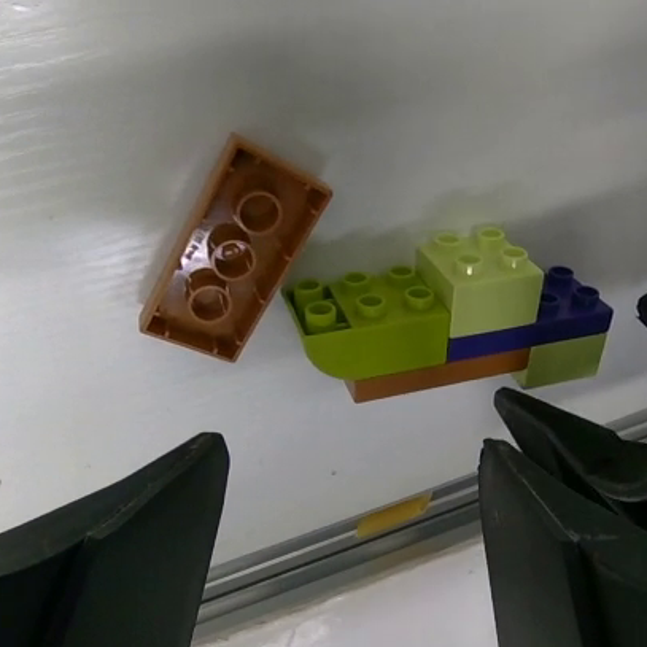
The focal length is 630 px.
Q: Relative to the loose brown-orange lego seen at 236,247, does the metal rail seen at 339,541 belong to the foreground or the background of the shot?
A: the background
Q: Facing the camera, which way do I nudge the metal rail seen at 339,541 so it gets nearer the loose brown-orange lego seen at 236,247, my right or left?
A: right
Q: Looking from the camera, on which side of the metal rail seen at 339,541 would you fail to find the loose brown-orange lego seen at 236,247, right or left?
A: right
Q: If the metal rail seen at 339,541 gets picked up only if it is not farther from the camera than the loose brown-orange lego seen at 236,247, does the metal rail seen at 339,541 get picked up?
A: no
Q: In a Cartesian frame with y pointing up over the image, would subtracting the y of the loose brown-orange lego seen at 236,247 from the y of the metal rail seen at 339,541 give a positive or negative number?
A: negative
